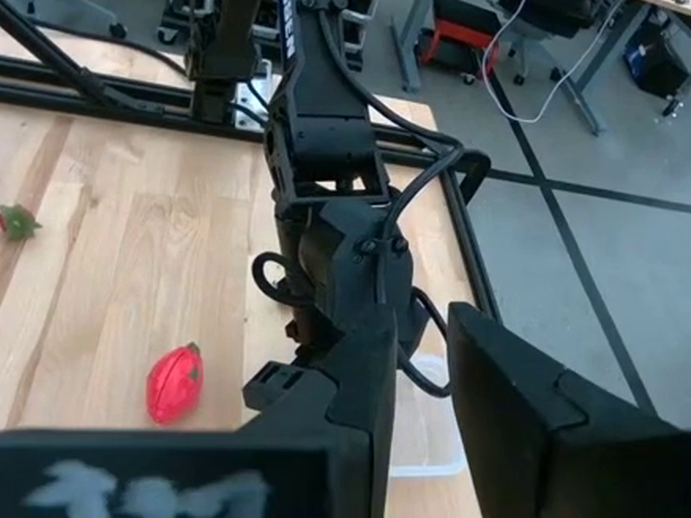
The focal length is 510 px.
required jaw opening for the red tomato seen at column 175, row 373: 4.6 cm
